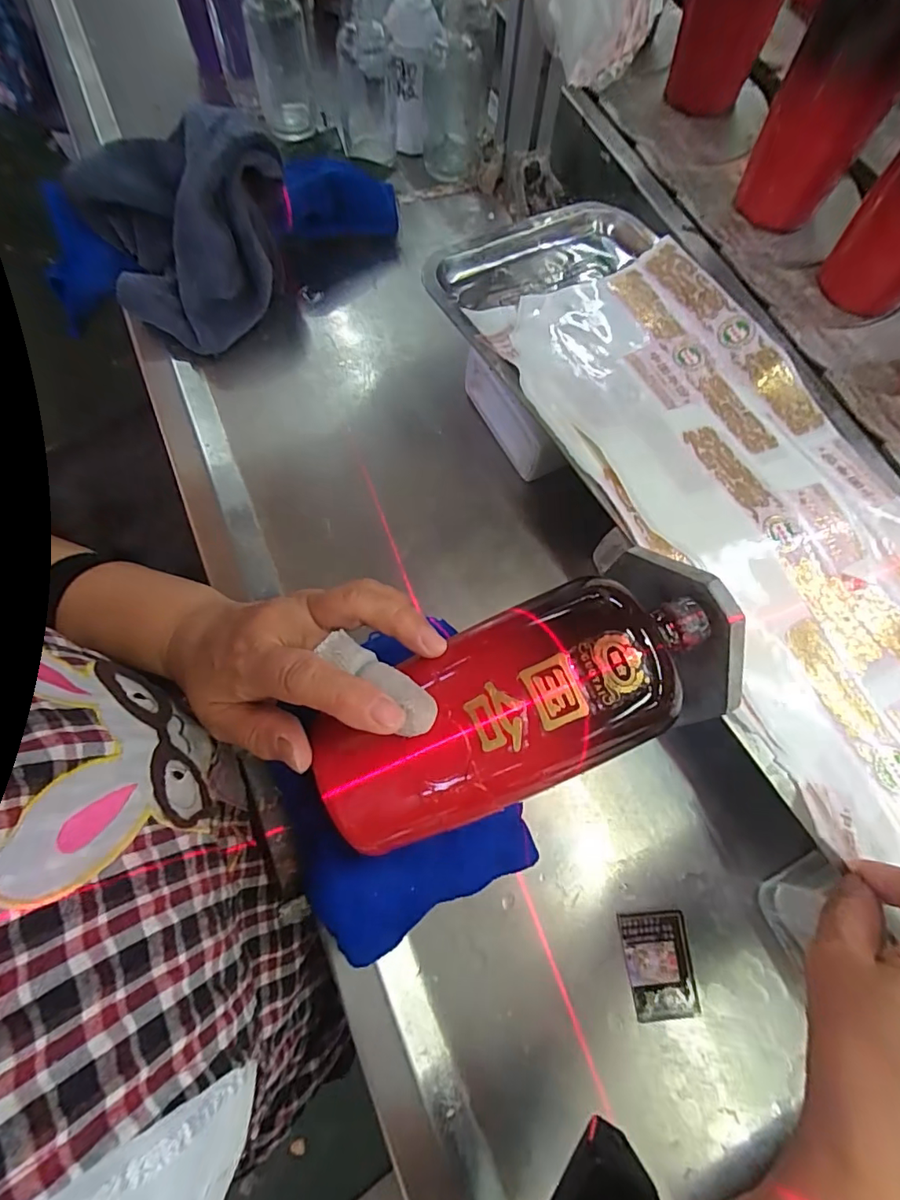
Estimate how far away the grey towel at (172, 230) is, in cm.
41.0
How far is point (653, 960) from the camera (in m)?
0.29
